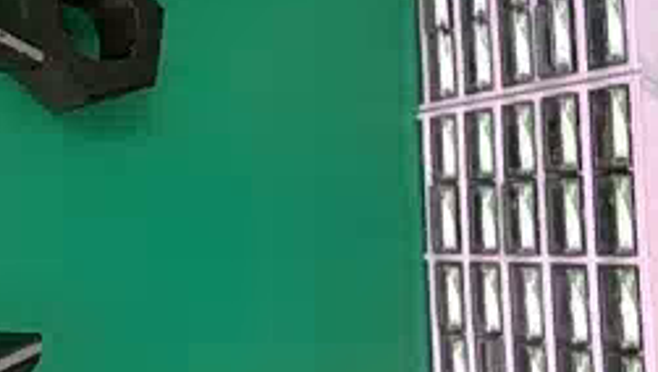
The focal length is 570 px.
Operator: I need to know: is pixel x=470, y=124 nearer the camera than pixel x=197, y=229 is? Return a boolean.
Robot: false
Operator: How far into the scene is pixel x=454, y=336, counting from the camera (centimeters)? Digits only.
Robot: 61.9
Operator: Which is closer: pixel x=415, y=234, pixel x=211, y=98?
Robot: pixel x=211, y=98
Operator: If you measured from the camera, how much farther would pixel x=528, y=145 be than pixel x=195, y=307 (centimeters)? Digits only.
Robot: 15.9
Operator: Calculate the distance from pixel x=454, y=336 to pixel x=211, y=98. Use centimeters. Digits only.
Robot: 37.1
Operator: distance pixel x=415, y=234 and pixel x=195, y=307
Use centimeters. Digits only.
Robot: 30.0
